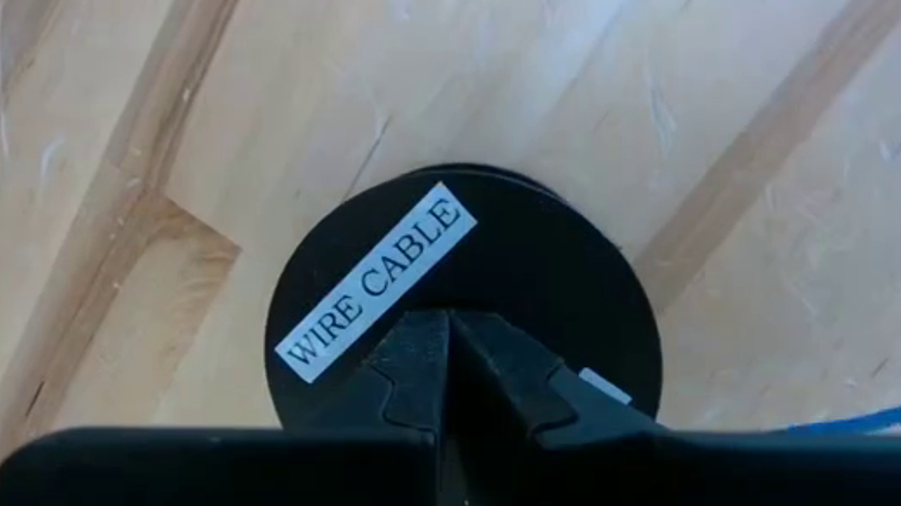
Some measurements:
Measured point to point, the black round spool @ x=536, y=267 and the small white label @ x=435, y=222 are 2.0 centimeters apart.
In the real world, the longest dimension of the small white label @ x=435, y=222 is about 4.6 centimeters.
